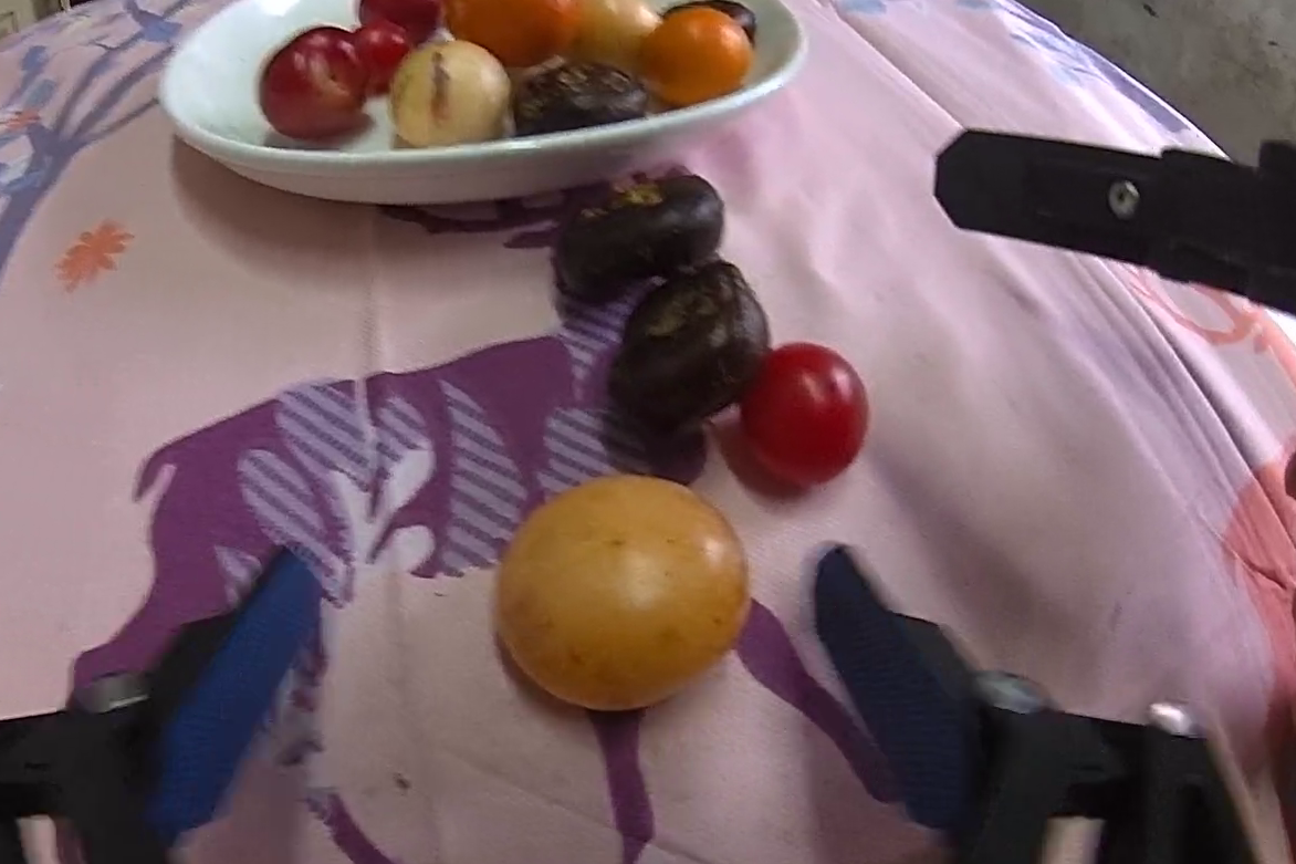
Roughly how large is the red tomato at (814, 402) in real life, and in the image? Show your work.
Real size ≈ 2.9 cm
Edges: (771, 474), (841, 357)
Apparent size = √((841 − 771)² + (474 − 357)²) = 136 px
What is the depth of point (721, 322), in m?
0.131
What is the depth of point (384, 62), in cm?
23.4
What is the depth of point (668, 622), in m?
0.100
